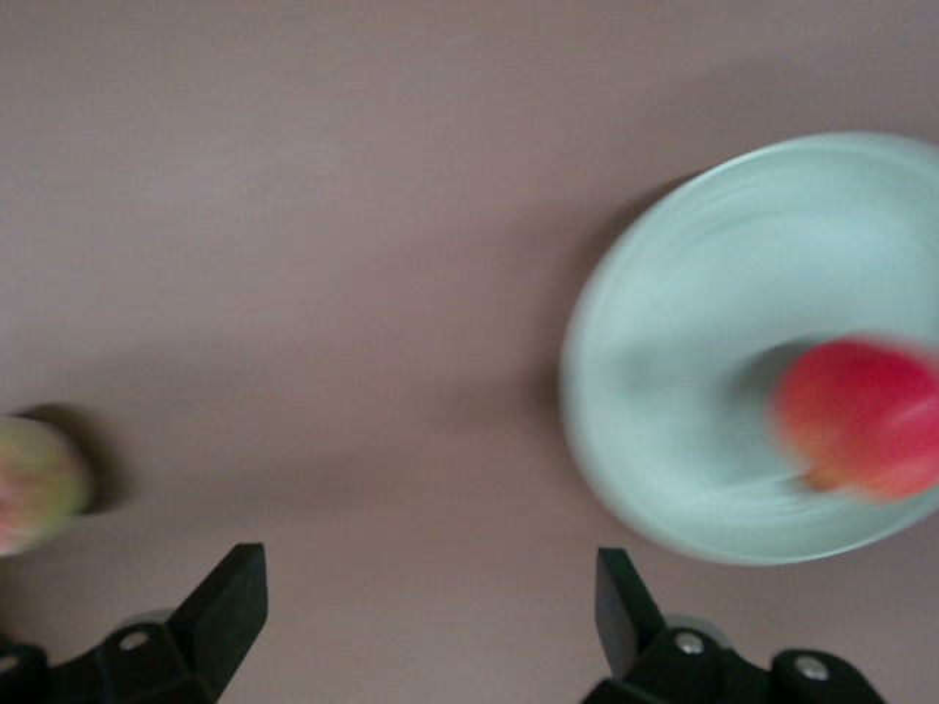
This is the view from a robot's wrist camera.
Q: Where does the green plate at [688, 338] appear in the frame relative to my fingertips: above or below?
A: Above.
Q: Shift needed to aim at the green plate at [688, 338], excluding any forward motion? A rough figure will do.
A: Right 127 mm; up 52 mm.
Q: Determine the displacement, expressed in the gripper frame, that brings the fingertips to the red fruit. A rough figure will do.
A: Right 190 mm; up 19 mm; forward 97 mm.
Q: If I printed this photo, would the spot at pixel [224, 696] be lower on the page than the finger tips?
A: Yes.
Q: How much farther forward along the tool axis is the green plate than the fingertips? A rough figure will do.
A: ~143 mm.
